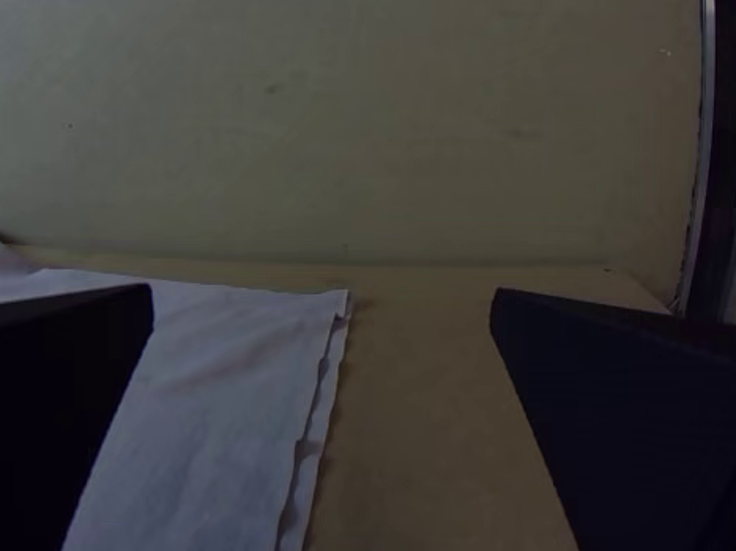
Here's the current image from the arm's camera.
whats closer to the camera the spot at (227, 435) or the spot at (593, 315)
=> spot at (593, 315)
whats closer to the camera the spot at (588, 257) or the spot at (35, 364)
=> spot at (35, 364)
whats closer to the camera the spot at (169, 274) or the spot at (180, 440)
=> spot at (180, 440)
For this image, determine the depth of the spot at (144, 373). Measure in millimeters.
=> 355
